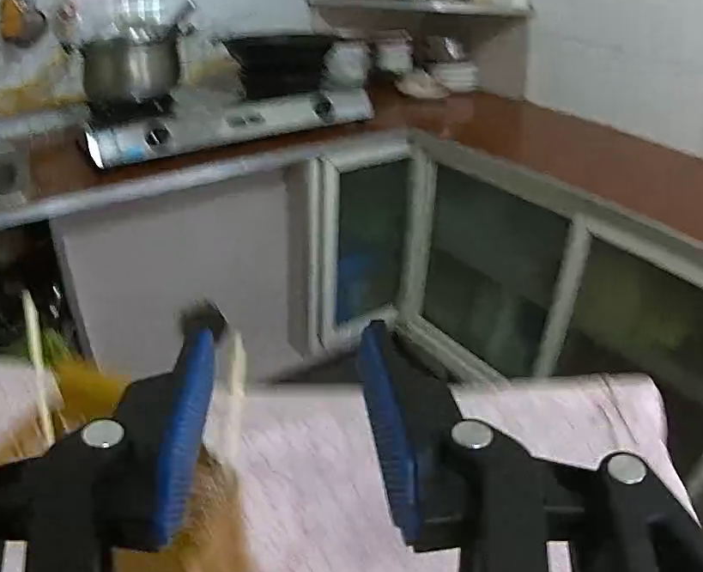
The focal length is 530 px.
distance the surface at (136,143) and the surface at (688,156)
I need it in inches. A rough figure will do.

~56 in.

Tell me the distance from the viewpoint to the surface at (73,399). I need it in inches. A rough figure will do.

~12 in.

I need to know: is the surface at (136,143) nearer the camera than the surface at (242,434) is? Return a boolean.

False

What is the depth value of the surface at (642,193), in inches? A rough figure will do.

~39 in.

